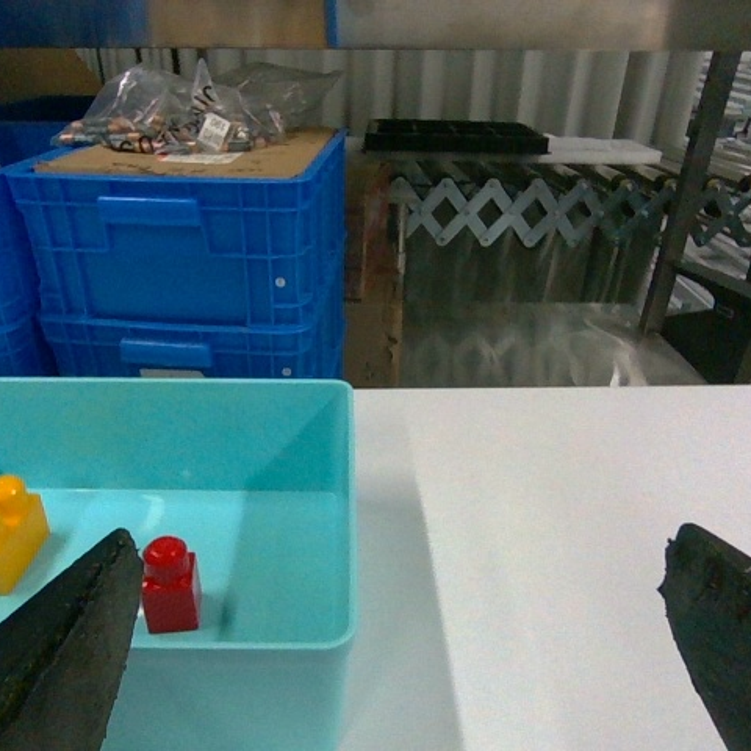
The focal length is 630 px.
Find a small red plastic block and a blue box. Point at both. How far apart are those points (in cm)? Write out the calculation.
Small red plastic block: pixel (169, 587), depth: about 36.7 cm
Blue box: pixel (237, 468), depth: about 49.8 cm
Difference across the image: about 5.6 cm
Depth difference = 49.8 - 36.7 = 13.1 cm
Distance = sqrt(difference across the image^2 + depth difference^2) = sqrt(5.6^2 + 13.1^2) = 14.2 cm
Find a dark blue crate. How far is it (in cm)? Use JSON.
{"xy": [215, 251], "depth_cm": 65.2}
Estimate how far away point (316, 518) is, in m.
0.481
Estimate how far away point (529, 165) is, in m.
1.570
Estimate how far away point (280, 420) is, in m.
0.479
